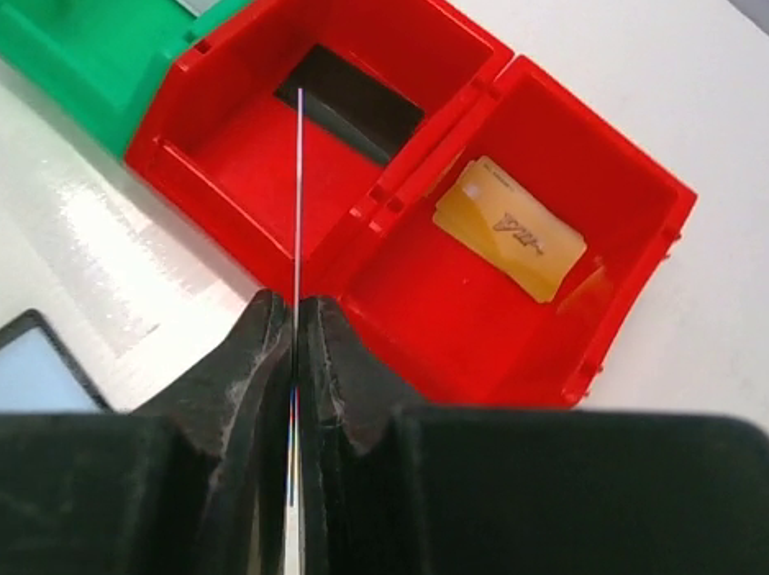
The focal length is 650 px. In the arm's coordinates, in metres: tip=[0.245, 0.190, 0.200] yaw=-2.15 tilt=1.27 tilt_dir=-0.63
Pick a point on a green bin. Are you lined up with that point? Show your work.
Green bin: pixel (71, 10)
Where the gripper would land if it went straight down: (234, 411)
Offset right in the picture ≈ -0.111 m
Offset up in the picture ≈ 0.232 m
Picture right, in the arm's axes = (cos(yaw), sin(yaw)) = (cos(-2.15), sin(-2.15)) = (-0.547, -0.837)
Picture up, in the arm's axes = (-sin(yaw), cos(yaw)) = (0.837, -0.547)
Move = offset right · picture right + offset up · picture up = -0.111 · (-0.547, -0.837) + 0.232 · (0.837, -0.547) = (0.255, -0.034) m
New position = tip + move = (0.245, 0.190) + (0.255, -0.034) = (0.500, 0.156) m
Length of the move = √(0.255² + (-0.034)²) = 0.257 m
Lined up (within 0.02 m)? 0.257 ≥ 0.02, so no
